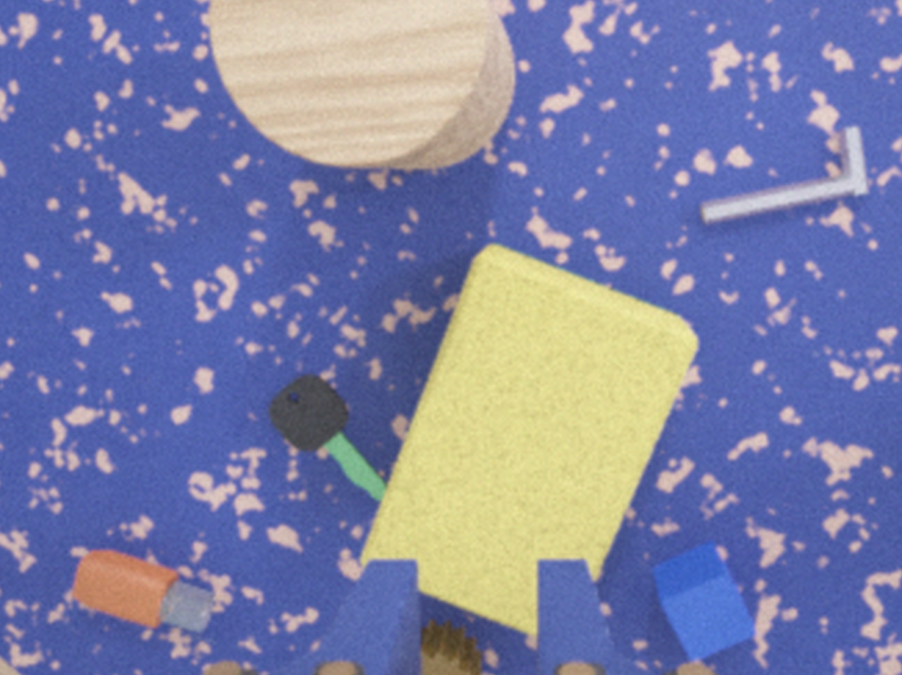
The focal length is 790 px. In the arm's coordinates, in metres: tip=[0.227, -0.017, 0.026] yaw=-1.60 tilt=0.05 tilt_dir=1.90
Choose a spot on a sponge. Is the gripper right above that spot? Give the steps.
Sponge: at (529, 432)
Going straight down, the gripper lands at: (511, 450)
Error right in the picture: about 0.006 m
Error up in the picture: about 0.005 m
Picture right, in the arm's axes = (cos(yaw), sin(yaw)) = (cos(-1.60), sin(-1.60)) = (-0.029, -1.000)
Picture up, in the arm's axes = (-sin(yaw), cos(yaw)) = (1.000, -0.029)
Move = error right * picture right + error up * picture up = 0.006 * (-0.029, -1.000) + 0.005 * (1.000, -0.029) = (0.005, -0.006) m
New position = tip + move = (0.227, -0.017) + (0.005, -0.006) = (0.232, -0.023) m
Distance to move = sqrt(0.005^2 + (-0.006)^2) = 0.008 m
Lined up (within 0.02 m)? 0.008 < 0.02, so yes
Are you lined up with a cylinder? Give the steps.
Cylinder: at (361, 29)
Going straight down, the gripper lands at: (511, 450)
Error right in the picture: about -0.025 m
Error up in the picture: about 0.108 m
Picture right, in the arm's axes = (cos(yaw), sin(yaw)) = (cos(-1.60), sin(-1.60)) = (-0.029, -1.000)
Picture up, in the arm's axes = (-sin(yaw), cos(yaw)) = (1.000, -0.029)
Move = error right * picture right + error up * picture up = -0.025 * (-0.029, -1.000) + 0.108 * (1.000, -0.029) = (0.109, 0.022) m
New position = tip + move = (0.227, -0.017) + (0.109, 0.022) = (0.336, 0.005) m
Distance to move = sqrt(0.109^2 + 0.022^2) = 0.111 m
Lined up (within 0.02 m)? 0.111 >= 0.02, so no
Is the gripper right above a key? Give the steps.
Key: at (322, 427)
Going straight down, the gripper lands at: (511, 450)
Error right in the picture: about -0.066 m
Error up in the picture: about -0.004 m
Picture right, in the arm's axes = (cos(yaw), sin(yaw)) = (cos(-1.60), sin(-1.60)) = (-0.029, -1.000)
Picture up, in the arm's axes = (-sin(yaw), cos(yaw)) = (1.000, -0.029)
Move = error right * picture right + error up * picture up = -0.066 * (-0.029, -1.000) + (-0.004) * (1.000, -0.029) = (-0.002, 0.066) m
New position = tip + move = (0.227, -0.017) + (-0.002, 0.066) = (0.225, 0.049) m
Distance to move = sqrt((-0.002)^2 + 0.066^2) = 0.066 m
Lined up (within 0.02 m)? 0.066 >= 0.02, so no
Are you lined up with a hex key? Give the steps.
Hex key: at (798, 192)
Going straight down, the gripper lands at: (511, 450)
Error right in the picture: about 0.086 m
Error up in the picture: about 0.073 m
Picture right, in the arm's axes = (cos(yaw), sin(yaw)) = (cos(-1.60), sin(-1.60)) = (-0.029, -1.000)
Picture up, in the arm's axes = (-sin(yaw), cos(yaw)) = (1.000, -0.029)
Move = error right * picture right + error up * picture up = 0.086 * (-0.029, -1.000) + 0.073 * (1.000, -0.029) = (0.071, -0.088) m
New position = tip + move = (0.227, -0.017) + (0.071, -0.088) = (0.298, -0.105) m
Distance to move = sqrt(0.071^2 + (-0.088)^2) = 0.113 m
Lined up (within 0.02 m)? 0.113 >= 0.02, so no
